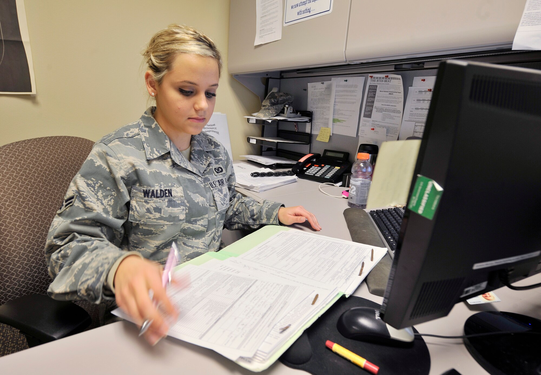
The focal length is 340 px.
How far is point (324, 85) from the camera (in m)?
1.455
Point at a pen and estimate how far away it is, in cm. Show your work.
Position in the image: (165, 279)
Opposite edges: (141, 334), (175, 244)
Size in the image = √((175 − 141)² + (334 − 244)²) = 96 px
True size ≈ 13.9 cm
Depth = focal length × true size ÷ size in the image = 340 × 13.9 ÷ 96 = 49.2 cm
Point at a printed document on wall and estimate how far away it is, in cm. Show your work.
Position in the image: (383, 104)
Opposite edges: (384, 74), (386, 140)
Size in the image = √((386 − 384)² + (140 − 74)²) = 66 px
True size ≈ 23.3 cm
Depth = focal length × true size ÷ size in the image = 340 × 23.3 ÷ 66 = 120.0 cm
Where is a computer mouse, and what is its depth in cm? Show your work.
Position in the image: (371, 328)
Opposite edges: (338, 319), (412, 340)
Size in the image = √((412 − 338)² + (340 − 319)²) = 77 px
True size ≈ 10.9 cm
Depth = focal length × true size ÷ size in the image = 340 × 10.9 ÷ 77 = 48.1 cm
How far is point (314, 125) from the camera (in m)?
1.533
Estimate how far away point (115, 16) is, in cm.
126.6
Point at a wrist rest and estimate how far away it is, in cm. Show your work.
Position in the image: (370, 238)
Opposite edges: (353, 208), (384, 291)
Size in the image = √((384 − 353)² + (291 − 208)²) = 89 px
True size ≈ 19.8 cm
Depth = focal length × true size ÷ size in the image = 340 × 19.8 ÷ 89 = 75.6 cm
